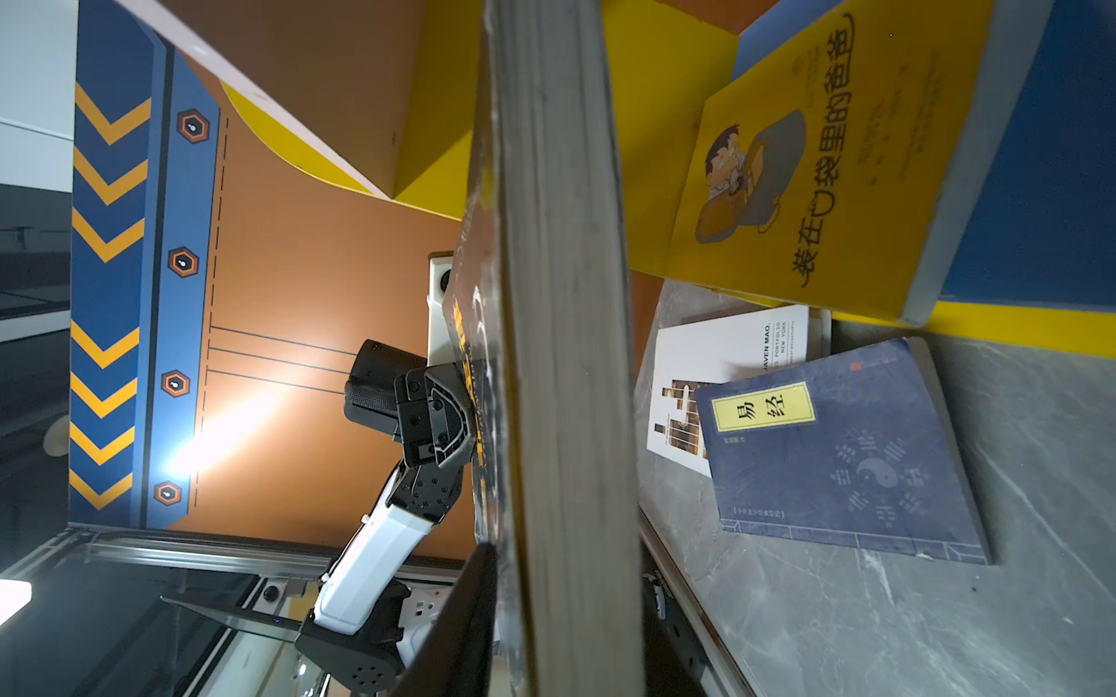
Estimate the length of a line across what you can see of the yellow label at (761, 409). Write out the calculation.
Real size ~ 8.8 cm
Endpoints: (715, 419), (811, 400)
Size in pixels = sqrt((811 - 715)**2 + (419 - 400)**2) = 98 px
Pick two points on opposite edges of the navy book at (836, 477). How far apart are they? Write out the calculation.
Real size ~ 18.6 cm
Endpoints: (718, 507), (956, 447)
Size in pixels = sqrt((956 - 718)**2 + (507 - 447)**2) = 245 px
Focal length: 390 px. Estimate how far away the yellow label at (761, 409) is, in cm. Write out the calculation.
Distance = focal length * real size / size in pixels = 390 * 8.8 / 98 = 35.0 cm
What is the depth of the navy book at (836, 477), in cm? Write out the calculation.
Distance = focal length * real size / size in pixels = 390 * 18.6 / 245 = 29.6 cm
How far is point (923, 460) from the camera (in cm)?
25.4
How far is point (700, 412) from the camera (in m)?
0.408
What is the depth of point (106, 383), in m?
0.654
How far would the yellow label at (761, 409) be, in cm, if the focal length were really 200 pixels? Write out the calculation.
Distance = focal length * real size / size in pixels = 200 * 8.8 / 98 = 18.0 cm
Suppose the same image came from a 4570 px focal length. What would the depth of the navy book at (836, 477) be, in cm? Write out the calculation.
Distance = focal length * real size / size in pixels = 4570 * 18.6 / 245 = 346.9 cm
